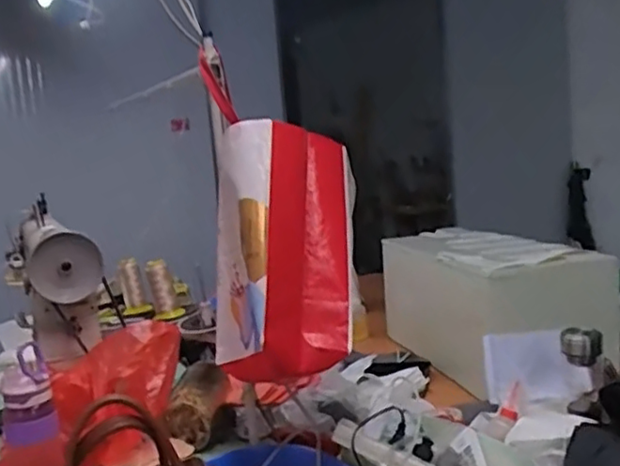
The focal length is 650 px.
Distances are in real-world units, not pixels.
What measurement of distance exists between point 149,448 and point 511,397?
0.645 meters

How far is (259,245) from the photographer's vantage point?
2.978 feet

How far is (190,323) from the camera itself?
45.67 inches

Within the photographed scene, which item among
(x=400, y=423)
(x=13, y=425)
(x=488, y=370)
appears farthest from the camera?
(x=488, y=370)

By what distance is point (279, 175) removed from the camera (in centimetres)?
94.3

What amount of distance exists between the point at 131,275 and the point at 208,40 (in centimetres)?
55.8

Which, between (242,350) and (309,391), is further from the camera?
(309,391)

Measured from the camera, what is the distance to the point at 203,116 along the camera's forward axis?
4.820 ft

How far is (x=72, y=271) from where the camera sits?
3.546ft

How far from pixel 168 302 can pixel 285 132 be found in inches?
19.57

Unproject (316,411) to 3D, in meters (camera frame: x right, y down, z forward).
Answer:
(0.012, 0.340, 1.225)

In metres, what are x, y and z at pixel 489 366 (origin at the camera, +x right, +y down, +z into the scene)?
(0.348, 0.259, 1.247)

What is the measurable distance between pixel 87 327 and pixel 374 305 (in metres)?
1.267

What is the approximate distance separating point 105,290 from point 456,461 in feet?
2.186

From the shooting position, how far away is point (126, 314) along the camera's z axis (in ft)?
4.559

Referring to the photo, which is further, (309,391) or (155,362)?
(309,391)

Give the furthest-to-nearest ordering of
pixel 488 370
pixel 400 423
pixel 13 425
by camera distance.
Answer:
pixel 488 370 → pixel 400 423 → pixel 13 425

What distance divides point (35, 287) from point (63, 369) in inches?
5.91

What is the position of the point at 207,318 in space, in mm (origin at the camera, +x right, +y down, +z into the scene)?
(-184, 154, 1157)

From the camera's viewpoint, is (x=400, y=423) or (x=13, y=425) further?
(x=400, y=423)

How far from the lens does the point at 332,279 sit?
96.7 cm

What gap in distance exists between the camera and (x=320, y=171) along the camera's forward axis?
99.5 centimetres

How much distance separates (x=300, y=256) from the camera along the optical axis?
39.59 inches
